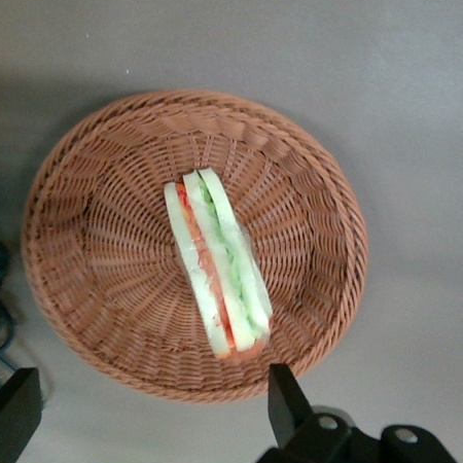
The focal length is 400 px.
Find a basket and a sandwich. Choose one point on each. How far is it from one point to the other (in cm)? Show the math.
Basket: pixel (84, 275), depth: about 39.2 cm
Sandwich: pixel (216, 269), depth: about 29.0 cm
Difference in the image plane: about 12.9 cm
Depth difference = 39.2 - 29.0 = 10.2 cm
Distance = sqrt(difference in the image plane^2 + depth difference^2) = sqrt(12.9^2 + 10.2^2) = 16.4 cm
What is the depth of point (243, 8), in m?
0.312
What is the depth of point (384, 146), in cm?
34.2
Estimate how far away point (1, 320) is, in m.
0.430
